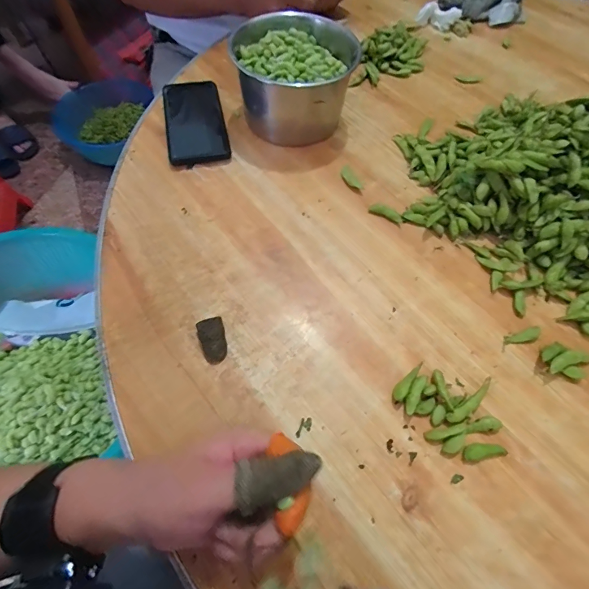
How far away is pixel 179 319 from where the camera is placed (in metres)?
0.34

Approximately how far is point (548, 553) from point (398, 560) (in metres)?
0.11

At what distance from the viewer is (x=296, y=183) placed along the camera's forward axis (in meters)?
0.43

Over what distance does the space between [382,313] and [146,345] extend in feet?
0.75

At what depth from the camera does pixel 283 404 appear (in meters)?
0.31

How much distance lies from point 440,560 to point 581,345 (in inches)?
9.49

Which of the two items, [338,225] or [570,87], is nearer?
[338,225]

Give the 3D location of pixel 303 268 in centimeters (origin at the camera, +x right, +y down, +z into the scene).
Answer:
(1.0, -2.7, 37.7)

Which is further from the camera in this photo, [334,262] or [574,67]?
[574,67]

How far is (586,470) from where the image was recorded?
0.29m

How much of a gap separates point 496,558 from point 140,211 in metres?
0.46

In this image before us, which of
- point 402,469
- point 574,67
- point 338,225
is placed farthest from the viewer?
point 574,67

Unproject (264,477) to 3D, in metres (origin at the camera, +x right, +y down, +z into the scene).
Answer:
(-0.016, 0.098, 0.190)

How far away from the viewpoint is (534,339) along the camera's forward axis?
1.132 feet

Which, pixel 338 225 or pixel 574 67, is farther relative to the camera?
pixel 574 67

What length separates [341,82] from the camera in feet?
1.35

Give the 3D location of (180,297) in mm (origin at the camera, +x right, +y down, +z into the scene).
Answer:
(-114, 3, 355)

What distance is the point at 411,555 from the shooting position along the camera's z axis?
260mm

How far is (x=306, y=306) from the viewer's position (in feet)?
1.17

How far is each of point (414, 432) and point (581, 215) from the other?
28.3cm

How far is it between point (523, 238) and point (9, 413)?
674 mm

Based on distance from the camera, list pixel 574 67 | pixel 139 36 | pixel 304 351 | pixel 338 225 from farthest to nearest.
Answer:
pixel 139 36 → pixel 574 67 → pixel 338 225 → pixel 304 351

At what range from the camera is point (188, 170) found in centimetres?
43.5
